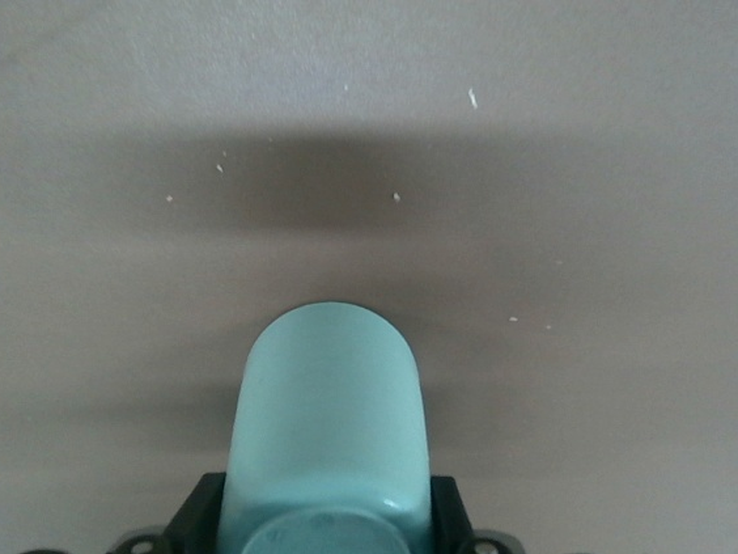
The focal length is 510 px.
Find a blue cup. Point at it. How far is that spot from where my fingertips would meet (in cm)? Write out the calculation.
Where the fingertips would meet: pixel (332, 500), depth ≈ 16.4 cm
Blue cup: pixel (326, 537), depth ≈ 12.2 cm
Ahead = object depth − fingertip depth = 12.2 − 16.4 = -4.2 cm
Right of the fingertips ≈ 0.1 cm
Down from the fingertips ≈ -0.6 cm
Distance = √(ahead² + right² + down²) = √((-4.2)² + 0.1² + (-0.6)²) = 4.2 cm
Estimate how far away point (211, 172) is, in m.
0.166
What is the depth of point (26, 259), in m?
0.174
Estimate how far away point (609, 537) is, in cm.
24.0
